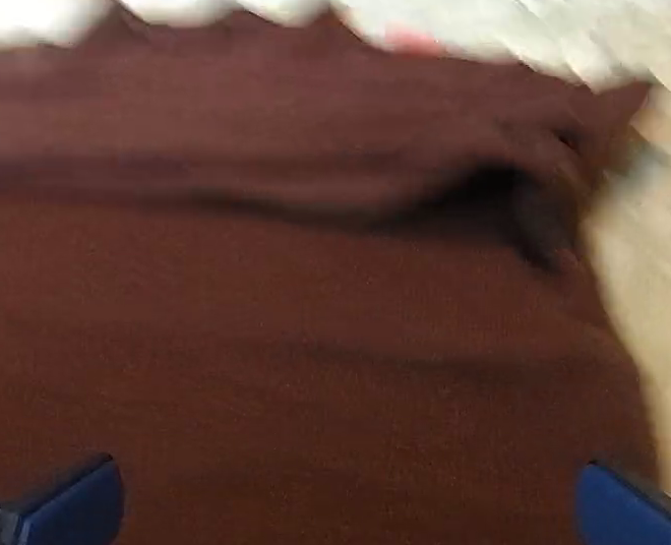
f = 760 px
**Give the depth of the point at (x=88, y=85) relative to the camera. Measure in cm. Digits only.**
34.9

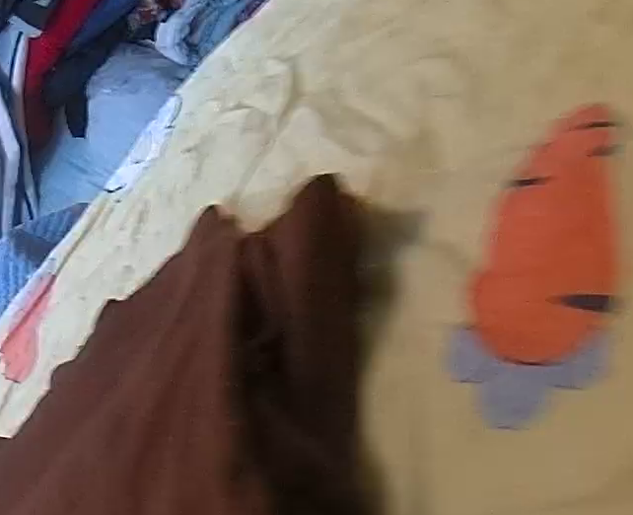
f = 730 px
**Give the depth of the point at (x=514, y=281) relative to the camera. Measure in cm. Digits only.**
18.7

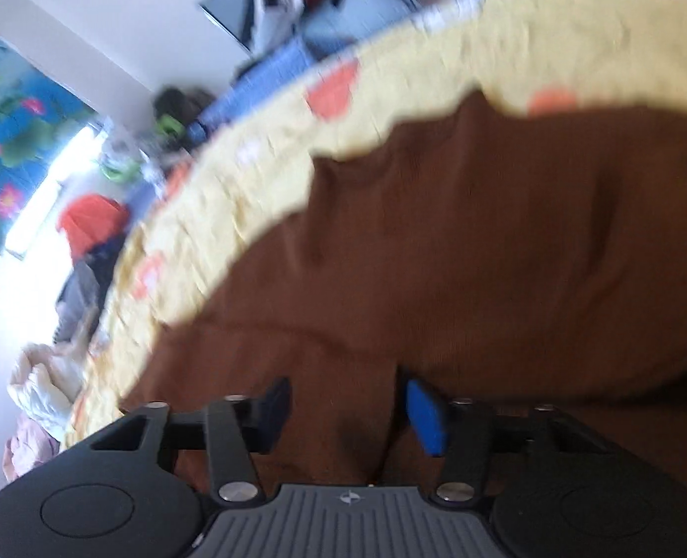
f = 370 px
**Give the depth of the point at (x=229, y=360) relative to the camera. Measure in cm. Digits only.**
25.1

